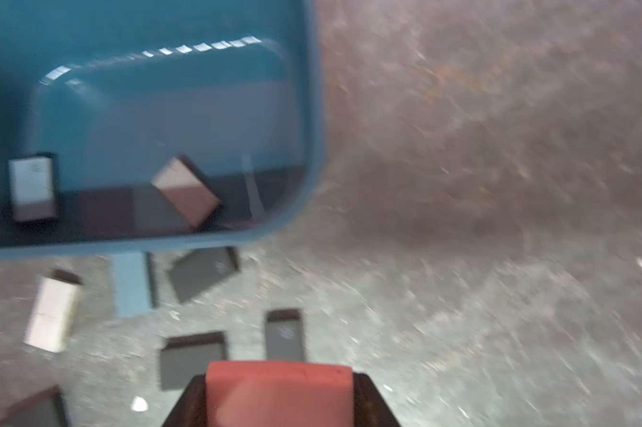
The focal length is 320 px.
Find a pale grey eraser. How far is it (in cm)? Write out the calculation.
Location: (31, 170)
Edges: (29, 157), (35, 220)
Size in the image = √((35 − 29)² + (220 − 157)²) = 63 px
Actual size ≈ 4.5 cm
Depth = focal length × actual size ÷ size in the image = 320 × 4.5 ÷ 63 = 22.9 cm
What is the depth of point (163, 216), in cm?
23.3
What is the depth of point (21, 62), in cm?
24.1
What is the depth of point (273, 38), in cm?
23.7
